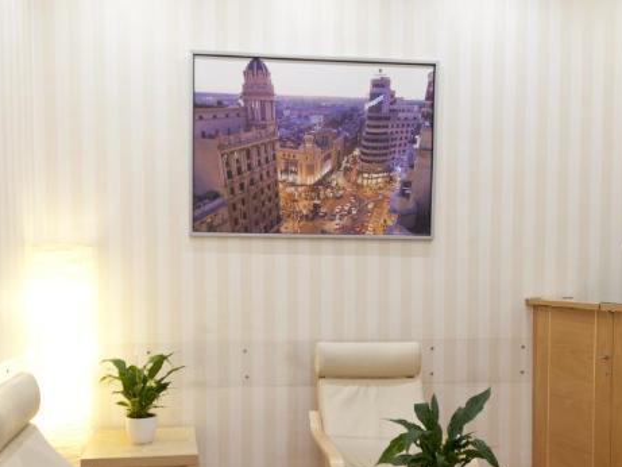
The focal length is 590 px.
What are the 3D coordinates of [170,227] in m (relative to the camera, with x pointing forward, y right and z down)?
(3.59, -0.88, -0.03)

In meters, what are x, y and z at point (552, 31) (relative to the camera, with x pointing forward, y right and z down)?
(4.17, 1.51, -1.26)

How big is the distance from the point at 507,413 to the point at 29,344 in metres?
3.03

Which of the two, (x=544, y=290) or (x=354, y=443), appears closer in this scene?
(x=354, y=443)

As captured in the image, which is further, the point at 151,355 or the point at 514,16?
the point at 514,16

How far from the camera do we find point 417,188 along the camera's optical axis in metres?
3.90

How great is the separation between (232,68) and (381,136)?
1.02 m

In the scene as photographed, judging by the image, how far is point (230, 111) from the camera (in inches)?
146

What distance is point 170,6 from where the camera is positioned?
12.1ft

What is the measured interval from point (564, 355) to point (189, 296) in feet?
7.60

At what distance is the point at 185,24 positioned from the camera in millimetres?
3711

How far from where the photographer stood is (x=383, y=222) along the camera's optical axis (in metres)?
3.85

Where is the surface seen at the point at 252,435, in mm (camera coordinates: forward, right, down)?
(3578, -376, 1283)

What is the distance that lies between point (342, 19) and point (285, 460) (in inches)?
110

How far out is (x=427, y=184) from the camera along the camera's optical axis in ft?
12.8

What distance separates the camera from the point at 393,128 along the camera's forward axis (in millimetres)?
3902

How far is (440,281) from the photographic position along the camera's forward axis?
12.8 ft

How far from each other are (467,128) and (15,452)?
3.23m

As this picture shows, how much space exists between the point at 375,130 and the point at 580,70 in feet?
4.64

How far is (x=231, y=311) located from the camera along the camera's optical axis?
11.9ft

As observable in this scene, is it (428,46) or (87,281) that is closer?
(87,281)
